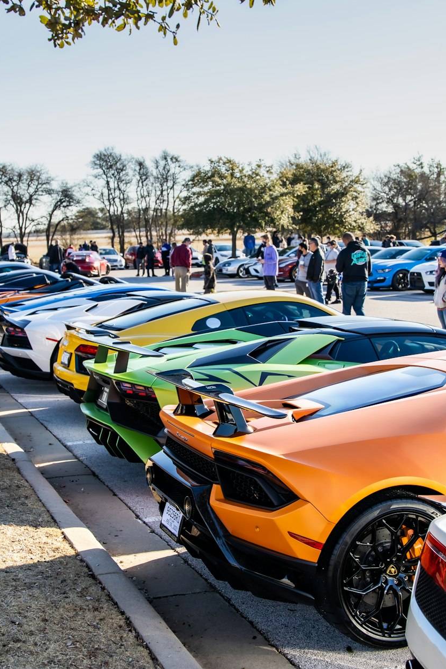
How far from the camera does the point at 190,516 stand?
3.75 metres

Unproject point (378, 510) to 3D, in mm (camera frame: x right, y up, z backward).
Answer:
(736, -830, -3334)

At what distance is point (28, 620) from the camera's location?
3.51m

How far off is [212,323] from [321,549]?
15.0ft

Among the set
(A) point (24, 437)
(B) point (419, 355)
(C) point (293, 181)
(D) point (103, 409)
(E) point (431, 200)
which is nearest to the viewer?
(B) point (419, 355)

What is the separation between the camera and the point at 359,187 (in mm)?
51621

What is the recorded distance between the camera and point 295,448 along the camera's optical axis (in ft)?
11.0

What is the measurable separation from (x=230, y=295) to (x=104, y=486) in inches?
110

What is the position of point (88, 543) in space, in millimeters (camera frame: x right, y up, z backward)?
(-859, -1337, -4506)

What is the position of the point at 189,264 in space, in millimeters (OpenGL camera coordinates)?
(-995, 2087, -21018)

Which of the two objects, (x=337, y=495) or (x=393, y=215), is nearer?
(x=337, y=495)

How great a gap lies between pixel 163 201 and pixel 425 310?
59.1m

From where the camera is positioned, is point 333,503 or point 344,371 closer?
point 333,503

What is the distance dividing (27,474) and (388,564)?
3496 mm

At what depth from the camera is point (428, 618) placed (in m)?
2.46

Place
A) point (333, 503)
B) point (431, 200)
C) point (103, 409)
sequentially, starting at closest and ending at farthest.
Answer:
1. point (333, 503)
2. point (103, 409)
3. point (431, 200)

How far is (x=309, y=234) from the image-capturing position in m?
53.6

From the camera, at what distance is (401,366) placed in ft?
14.6

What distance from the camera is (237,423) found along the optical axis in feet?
11.6

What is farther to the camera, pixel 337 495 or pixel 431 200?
pixel 431 200

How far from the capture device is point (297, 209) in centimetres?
5058

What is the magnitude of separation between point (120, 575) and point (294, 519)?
4.53 ft

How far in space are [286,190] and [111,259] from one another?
40.1ft
